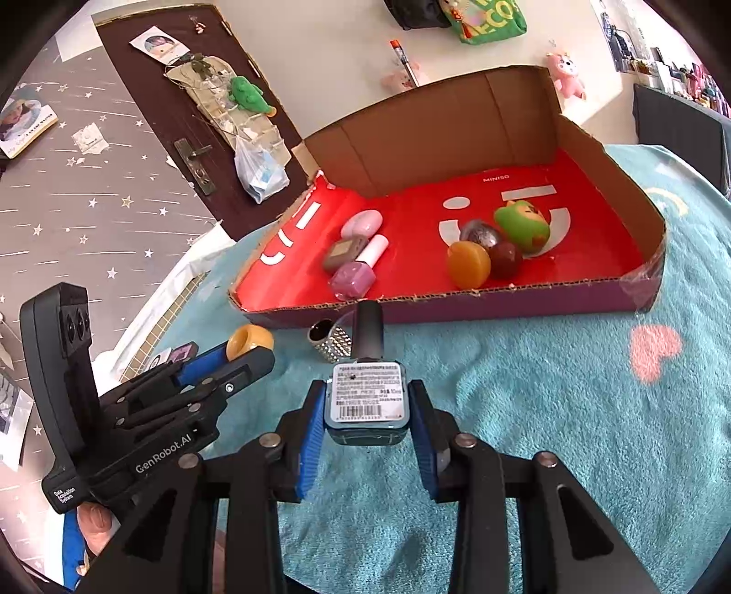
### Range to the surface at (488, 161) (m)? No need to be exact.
0.31m.

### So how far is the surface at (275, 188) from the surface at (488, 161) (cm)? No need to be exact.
96cm.

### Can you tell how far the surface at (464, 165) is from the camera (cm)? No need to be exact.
32cm.

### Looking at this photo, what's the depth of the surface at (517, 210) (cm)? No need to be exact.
18cm.

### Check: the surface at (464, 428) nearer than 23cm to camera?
Yes.

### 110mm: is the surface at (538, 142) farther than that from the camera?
Yes.

